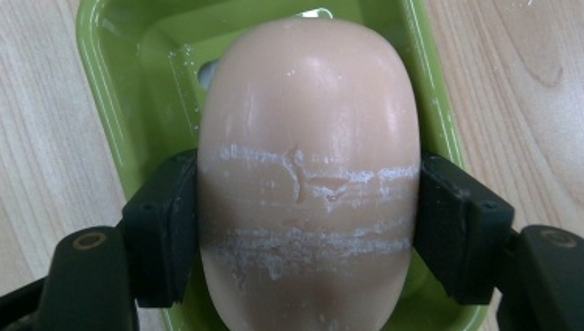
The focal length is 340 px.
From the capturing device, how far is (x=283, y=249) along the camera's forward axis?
0.077 meters

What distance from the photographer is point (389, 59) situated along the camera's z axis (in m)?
0.079

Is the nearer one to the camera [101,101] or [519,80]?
[101,101]

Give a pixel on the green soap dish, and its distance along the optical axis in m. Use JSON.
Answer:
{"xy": [125, 94], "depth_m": 0.094}

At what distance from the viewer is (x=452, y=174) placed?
0.080 metres

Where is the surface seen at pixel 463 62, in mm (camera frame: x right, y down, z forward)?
(64, -38, 127)

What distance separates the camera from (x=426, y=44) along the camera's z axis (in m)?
0.090

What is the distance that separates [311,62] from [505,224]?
5.2 cm

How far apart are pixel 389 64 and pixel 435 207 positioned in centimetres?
3.5

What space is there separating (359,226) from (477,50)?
0.305ft

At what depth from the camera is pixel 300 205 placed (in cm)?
7.5

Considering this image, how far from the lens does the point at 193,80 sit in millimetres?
114

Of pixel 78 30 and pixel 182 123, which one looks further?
pixel 182 123

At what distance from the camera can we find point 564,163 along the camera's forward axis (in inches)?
5.15

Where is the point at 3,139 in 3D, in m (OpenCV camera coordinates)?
(-0.104, -0.010, 0.118)

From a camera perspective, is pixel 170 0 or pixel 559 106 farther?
pixel 559 106

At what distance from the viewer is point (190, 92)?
114 mm
